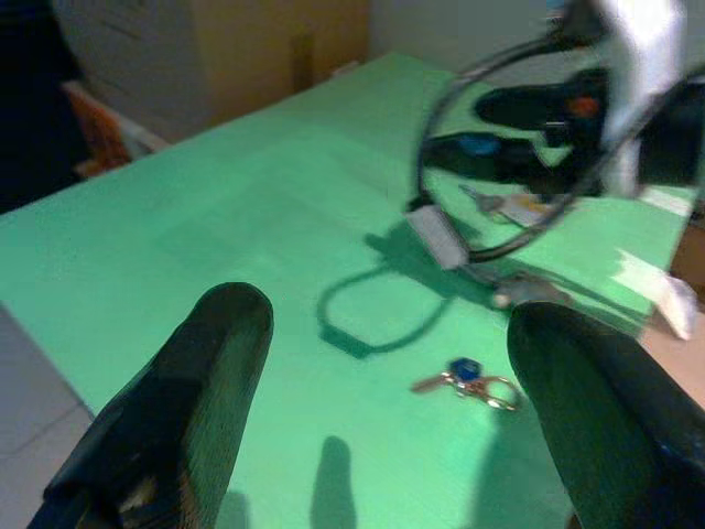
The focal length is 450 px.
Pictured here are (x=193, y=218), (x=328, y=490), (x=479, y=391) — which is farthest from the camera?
(x=193, y=218)

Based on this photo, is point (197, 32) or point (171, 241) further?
point (197, 32)

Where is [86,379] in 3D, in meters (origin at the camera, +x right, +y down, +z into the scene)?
(-0.163, 0.069, 0.267)

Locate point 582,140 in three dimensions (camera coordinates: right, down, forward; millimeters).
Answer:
(113, -63, 226)

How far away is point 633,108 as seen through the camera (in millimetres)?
203

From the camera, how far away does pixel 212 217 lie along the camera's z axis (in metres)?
0.379

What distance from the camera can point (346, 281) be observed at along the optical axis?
33.4 centimetres

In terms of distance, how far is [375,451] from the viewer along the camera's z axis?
0.798 ft

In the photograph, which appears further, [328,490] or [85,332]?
[85,332]

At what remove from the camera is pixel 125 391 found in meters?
0.065

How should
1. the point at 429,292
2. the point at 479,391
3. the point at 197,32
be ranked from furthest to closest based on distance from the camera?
the point at 197,32 > the point at 429,292 > the point at 479,391

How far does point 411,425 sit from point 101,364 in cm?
19.2

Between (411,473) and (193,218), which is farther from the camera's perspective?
(193,218)

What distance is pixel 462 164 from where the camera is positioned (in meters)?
0.263

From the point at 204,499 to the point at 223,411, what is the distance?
13 mm

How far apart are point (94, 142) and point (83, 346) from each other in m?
0.632

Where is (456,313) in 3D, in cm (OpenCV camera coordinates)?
(7.0, 3.4, 31.6)

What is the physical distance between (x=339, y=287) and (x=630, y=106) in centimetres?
20.6

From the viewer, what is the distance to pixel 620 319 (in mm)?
322

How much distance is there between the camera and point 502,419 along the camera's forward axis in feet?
0.853

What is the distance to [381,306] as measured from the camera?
1.041 feet

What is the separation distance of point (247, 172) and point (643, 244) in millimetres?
363

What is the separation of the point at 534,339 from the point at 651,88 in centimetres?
16.9
